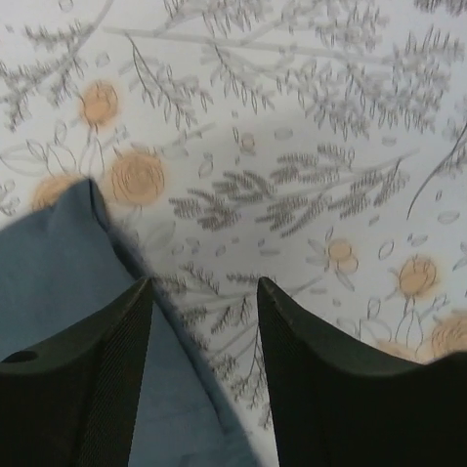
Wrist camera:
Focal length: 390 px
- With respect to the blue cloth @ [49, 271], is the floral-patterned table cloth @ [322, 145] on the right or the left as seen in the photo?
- right
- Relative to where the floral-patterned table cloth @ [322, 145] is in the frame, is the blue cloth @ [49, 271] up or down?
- down
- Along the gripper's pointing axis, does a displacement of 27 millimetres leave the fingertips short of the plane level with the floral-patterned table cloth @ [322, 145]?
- yes
